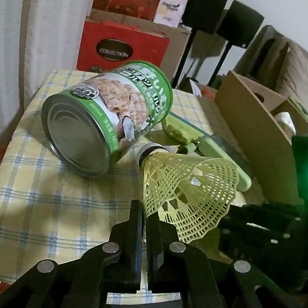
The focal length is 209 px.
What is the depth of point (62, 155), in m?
0.234
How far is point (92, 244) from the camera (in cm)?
18.0
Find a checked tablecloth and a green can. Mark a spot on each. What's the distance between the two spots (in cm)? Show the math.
Checked tablecloth: pixel (50, 205), depth ≈ 19.5 cm
Green can: pixel (107, 118), depth ≈ 18.0 cm
Offset across the image ≈ 10.4 cm
Depth offset = 19.5 - 18.0 = 1.5 cm
Total distance = √(offset across the image² + depth offset²) = √(10.4² + 1.5²) = 10.5 cm
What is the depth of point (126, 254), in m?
0.078
